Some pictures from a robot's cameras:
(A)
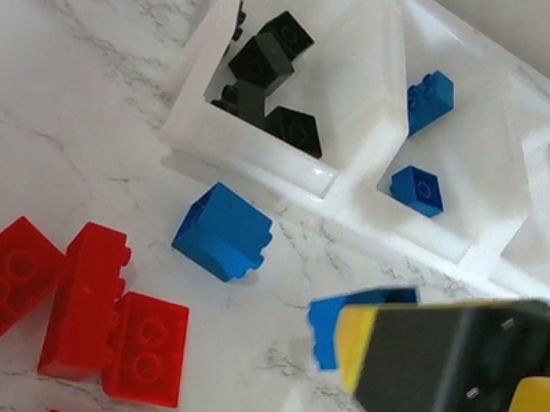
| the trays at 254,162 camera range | 0.30 meters |
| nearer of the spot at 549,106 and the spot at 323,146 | the spot at 323,146 |
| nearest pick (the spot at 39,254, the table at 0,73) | the spot at 39,254 |
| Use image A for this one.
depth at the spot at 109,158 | 0.29 meters |
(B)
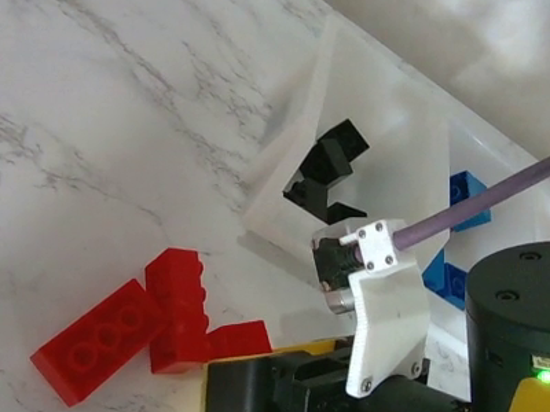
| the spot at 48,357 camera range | 0.24 meters |
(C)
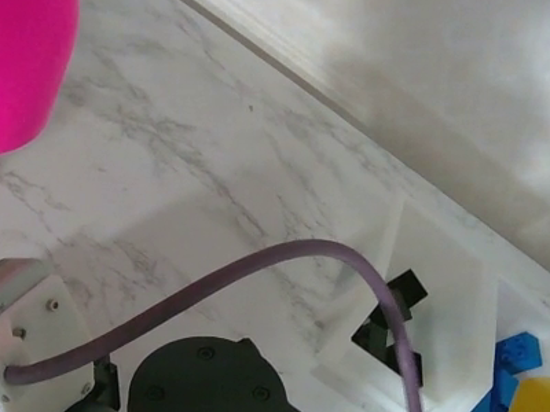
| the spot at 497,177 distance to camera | 0.72 meters |
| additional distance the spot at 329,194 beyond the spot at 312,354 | 0.13 meters |
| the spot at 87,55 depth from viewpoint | 0.49 meters |
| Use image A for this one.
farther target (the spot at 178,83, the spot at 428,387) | the spot at 178,83 |
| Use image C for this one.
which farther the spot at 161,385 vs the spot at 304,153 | the spot at 304,153 |
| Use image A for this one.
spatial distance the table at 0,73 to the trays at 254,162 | 0.14 meters |
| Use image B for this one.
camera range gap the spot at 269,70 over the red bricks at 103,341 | 0.22 meters |
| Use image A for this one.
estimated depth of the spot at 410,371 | 0.18 meters |
